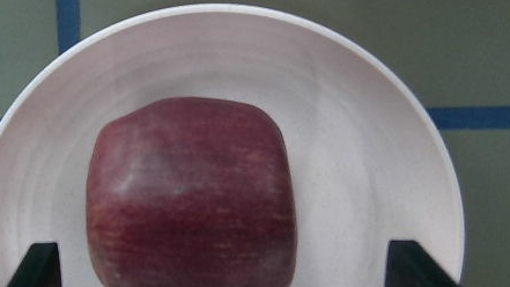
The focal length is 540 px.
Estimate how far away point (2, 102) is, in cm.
23.6
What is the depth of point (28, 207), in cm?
23.2
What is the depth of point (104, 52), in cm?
20.8
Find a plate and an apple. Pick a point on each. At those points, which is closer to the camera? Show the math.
Plate: at (370, 163), depth ≈ 22.7 cm
Apple: at (192, 218), depth ≈ 15.6 cm
Compare the depths: 15.6 < 22.7
Closer: apple
